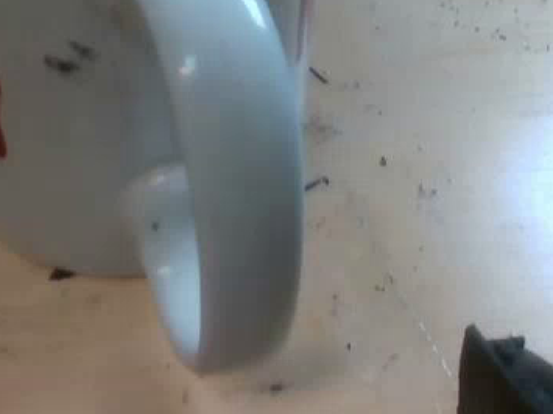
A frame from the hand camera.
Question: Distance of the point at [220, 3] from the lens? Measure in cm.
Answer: Roughly 12.3 cm.

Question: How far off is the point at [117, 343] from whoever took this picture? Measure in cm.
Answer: Close to 18.8 cm.

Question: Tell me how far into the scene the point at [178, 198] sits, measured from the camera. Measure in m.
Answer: 0.177 m or so.

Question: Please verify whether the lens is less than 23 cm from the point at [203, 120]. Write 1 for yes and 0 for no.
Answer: 1

